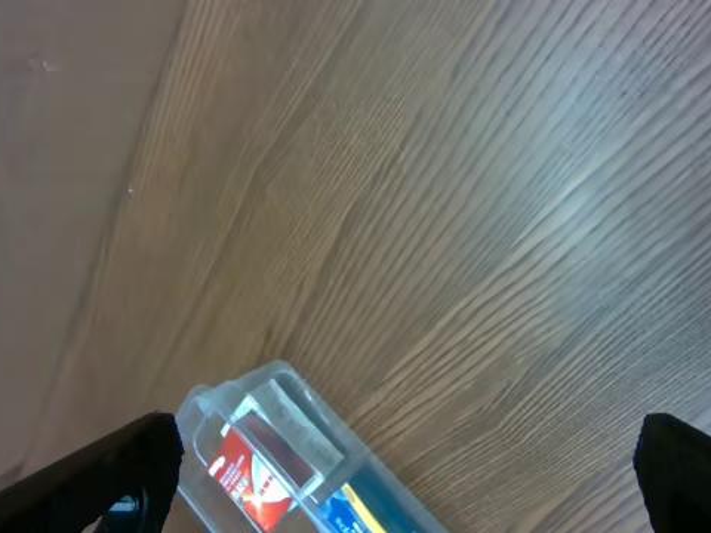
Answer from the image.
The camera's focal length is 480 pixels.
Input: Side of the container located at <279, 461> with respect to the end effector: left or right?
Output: Left for the container located at <279, 461>.
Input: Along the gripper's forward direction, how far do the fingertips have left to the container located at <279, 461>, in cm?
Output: The container located at <279, 461>: 24.6 cm.
